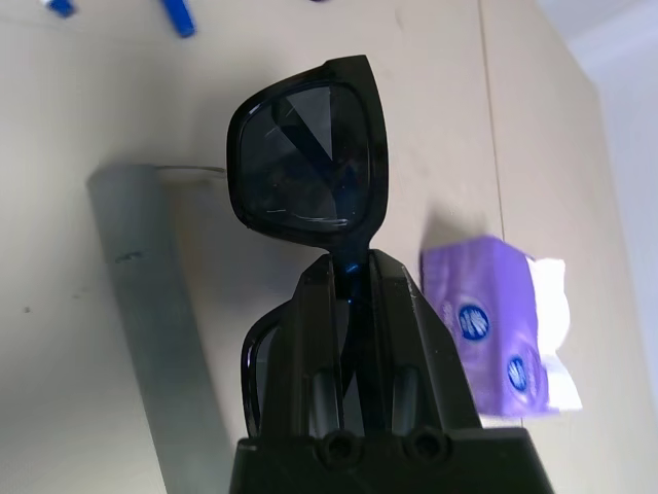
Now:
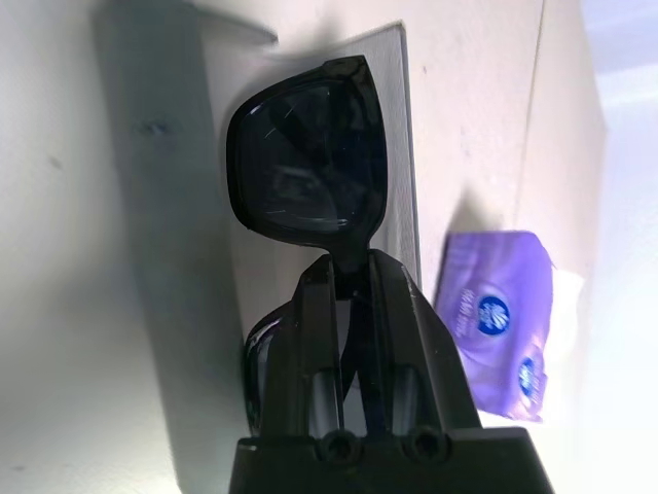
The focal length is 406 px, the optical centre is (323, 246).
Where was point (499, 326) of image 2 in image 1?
[480, 332]
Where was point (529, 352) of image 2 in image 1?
[516, 349]
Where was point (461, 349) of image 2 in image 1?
hidden
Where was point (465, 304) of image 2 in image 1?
[446, 315]
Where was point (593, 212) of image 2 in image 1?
[603, 178]
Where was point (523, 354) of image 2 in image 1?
[510, 353]
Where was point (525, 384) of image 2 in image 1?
[518, 381]
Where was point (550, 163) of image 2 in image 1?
[531, 148]
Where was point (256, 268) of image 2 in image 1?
[223, 338]
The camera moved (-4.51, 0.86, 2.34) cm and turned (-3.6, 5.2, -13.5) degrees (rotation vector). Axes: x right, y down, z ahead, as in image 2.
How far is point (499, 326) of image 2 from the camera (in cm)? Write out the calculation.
Same point in image 1: (480, 332)
Lens distortion: small
Without the rotation = (480, 332) rotated by (3.6, -5.2, 13.5) degrees = (417, 332)
Shift in x = 417 − 499 = -82 px
Pixels from centre = 417 − 323 = 94 px
Depth = (focal length × move right − pixels from centre × move ahead) / shift = (406 × (-4.51) − 94 × 2.34) / (-82) = (-1831.06 − 219.96) / (-82) = -2051.02 / (-82) = 25.0 cm
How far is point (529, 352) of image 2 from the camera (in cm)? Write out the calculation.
Same point in image 1: (516, 349)
Lens distortion: small
Without the rotation = (516, 349) rotated by (3.6, -5.2, 13.5) degrees = (446, 355)
Shift in x = 446 − 529 = -83 px
Pixels from centre = 446 − 323 = 123 px
Depth = (focal length × move right − pixels from centre × move ahead) / shift = (406 × (-4.51) − 123 × 2.34) / (-83) = (-1831.06 − 287.82) / (-83) = -2118.88 / (-83) = 25.5 cm
